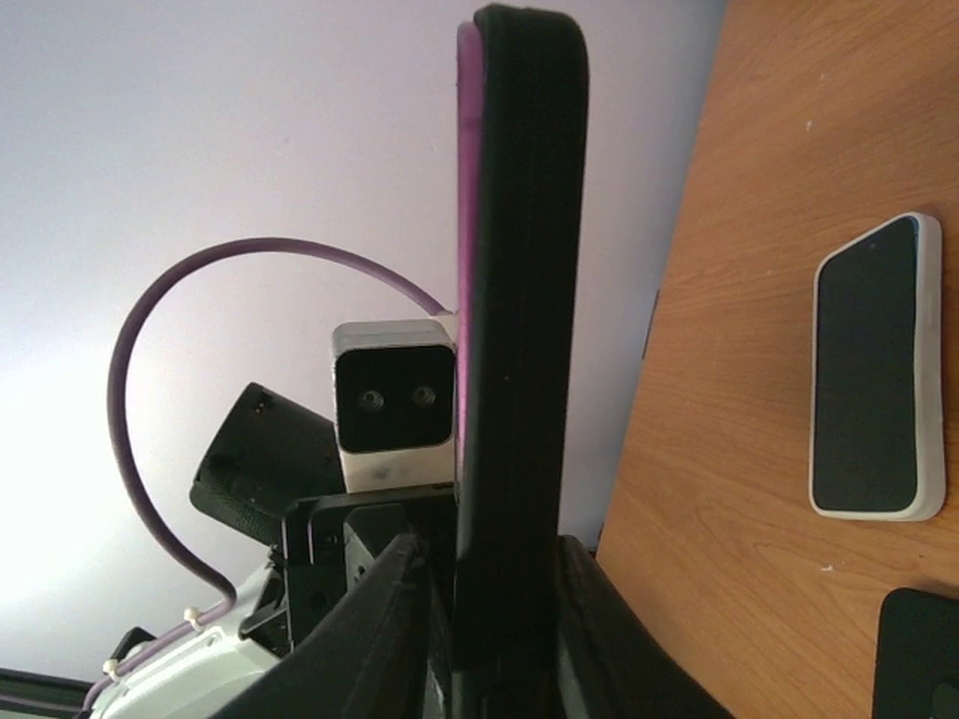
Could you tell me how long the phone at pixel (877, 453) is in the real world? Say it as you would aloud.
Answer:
Fifteen centimetres
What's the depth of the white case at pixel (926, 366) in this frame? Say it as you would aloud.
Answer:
Twenty-six centimetres
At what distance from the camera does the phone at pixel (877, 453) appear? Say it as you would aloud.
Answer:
Twenty-seven centimetres
